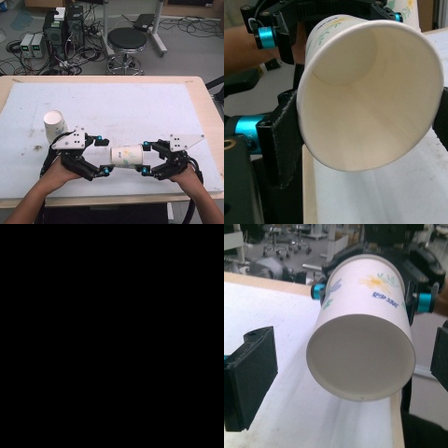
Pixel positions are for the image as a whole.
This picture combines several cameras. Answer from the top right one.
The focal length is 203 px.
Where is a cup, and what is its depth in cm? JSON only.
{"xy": [366, 93], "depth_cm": 14.8}
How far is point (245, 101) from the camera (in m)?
1.796
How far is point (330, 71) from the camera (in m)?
0.148
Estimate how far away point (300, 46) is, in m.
0.227
